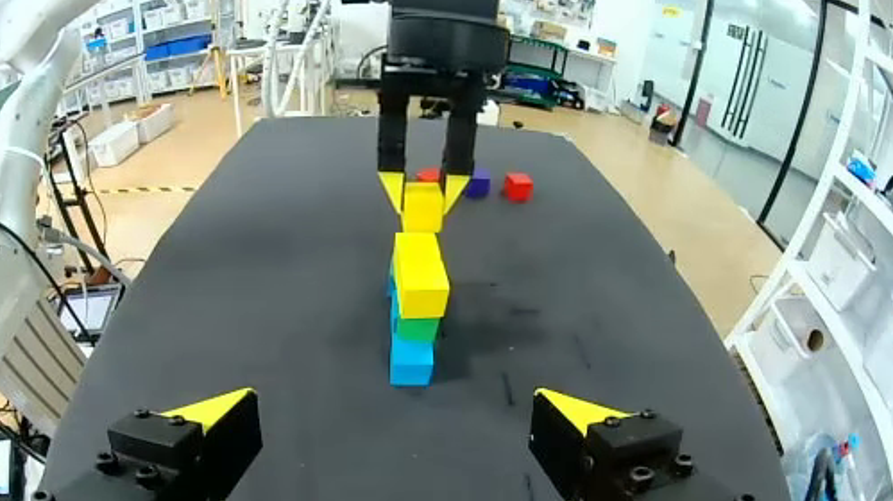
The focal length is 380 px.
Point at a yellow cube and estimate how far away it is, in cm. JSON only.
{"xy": [419, 267], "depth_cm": 25.9}
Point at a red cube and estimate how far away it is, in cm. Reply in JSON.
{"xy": [518, 185], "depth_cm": 51.0}
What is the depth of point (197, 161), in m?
2.228
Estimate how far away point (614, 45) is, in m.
3.856
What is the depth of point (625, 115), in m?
4.265
